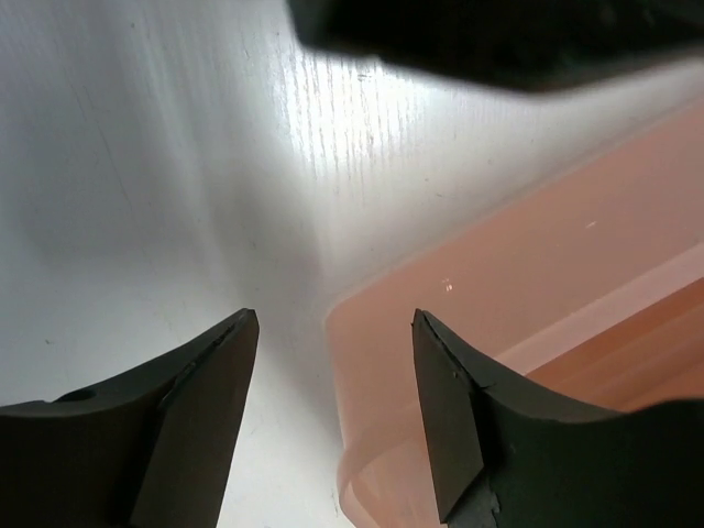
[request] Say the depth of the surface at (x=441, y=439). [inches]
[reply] 4.1
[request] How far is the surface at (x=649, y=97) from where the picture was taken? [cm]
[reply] 22.3
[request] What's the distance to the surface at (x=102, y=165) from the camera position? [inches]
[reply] 6.8
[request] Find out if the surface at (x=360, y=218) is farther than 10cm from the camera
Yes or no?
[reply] yes
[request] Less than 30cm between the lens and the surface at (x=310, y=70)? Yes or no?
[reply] yes
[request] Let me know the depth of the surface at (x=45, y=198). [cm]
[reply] 17.4
